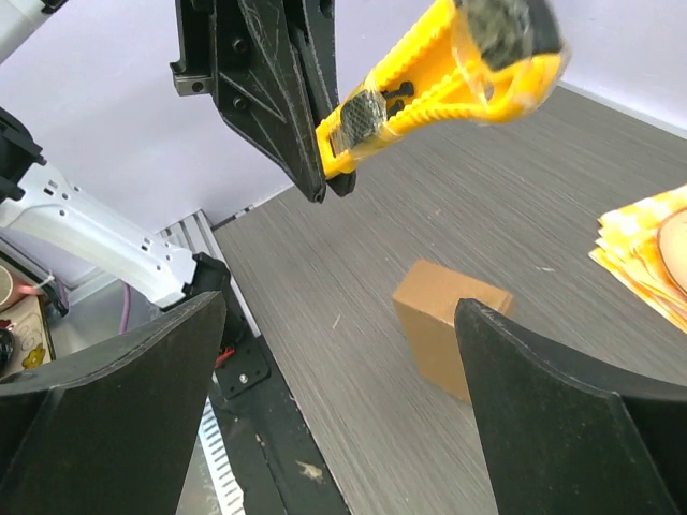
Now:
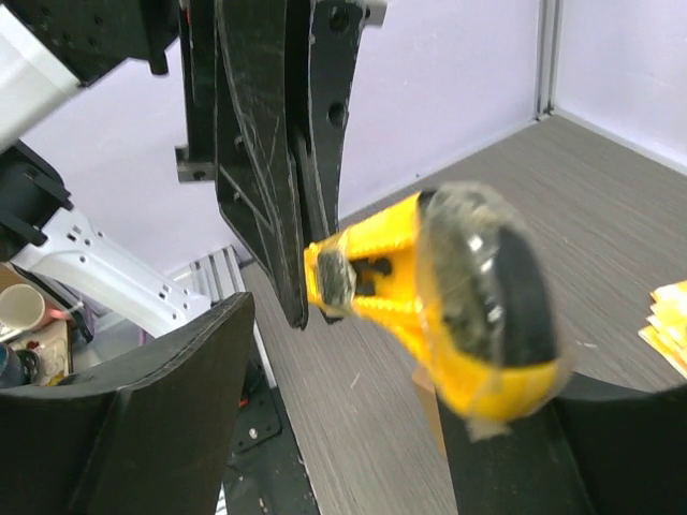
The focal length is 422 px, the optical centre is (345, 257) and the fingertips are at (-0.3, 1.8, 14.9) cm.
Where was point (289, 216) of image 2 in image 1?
[298, 99]
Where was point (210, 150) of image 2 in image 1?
[207, 61]
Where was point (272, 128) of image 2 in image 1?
[273, 19]
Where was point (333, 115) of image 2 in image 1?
[323, 6]
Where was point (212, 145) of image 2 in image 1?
[208, 54]
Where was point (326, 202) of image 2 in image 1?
[328, 86]
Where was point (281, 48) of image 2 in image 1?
out of view
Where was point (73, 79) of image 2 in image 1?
[39, 3]
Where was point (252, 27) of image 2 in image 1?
out of view
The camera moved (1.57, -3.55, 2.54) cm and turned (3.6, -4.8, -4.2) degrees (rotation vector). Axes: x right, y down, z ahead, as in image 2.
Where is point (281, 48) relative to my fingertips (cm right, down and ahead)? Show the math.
In image 1: out of view, so can't triangulate
Depth by eye ~ 13.6 cm
Right of the camera = (x - centre x) * depth / focal length = (281 - 345) * 13.6 / 422 = -2.1 cm
Down from the camera = (y - centre y) * depth / focal length = (48 - 257) * 13.6 / 422 = -6.7 cm
Offset = (right, down, depth) - fingertips = (-2.1, -6.7, 13.6) - (-0.3, 1.8, 14.9) = (-1.8, -8.5, -1.3) cm
Between the fingers? no
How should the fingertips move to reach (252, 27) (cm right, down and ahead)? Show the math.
In image 1: out of view, so can't triangulate
Depth by eye ~ 13.4 cm
Right of the camera = (x - centre x) * depth / focal length = (252 - 345) * 13.4 / 422 = -3.0 cm
Down from the camera = (y - centre y) * depth / focal length = (27 - 257) * 13.4 / 422 = -7.3 cm
Offset = (right, down, depth) - fingertips = (-3.0, -7.3, 13.4) - (-0.3, 1.8, 14.9) = (-2.7, -9.1, -1.5) cm
Between the fingers? no
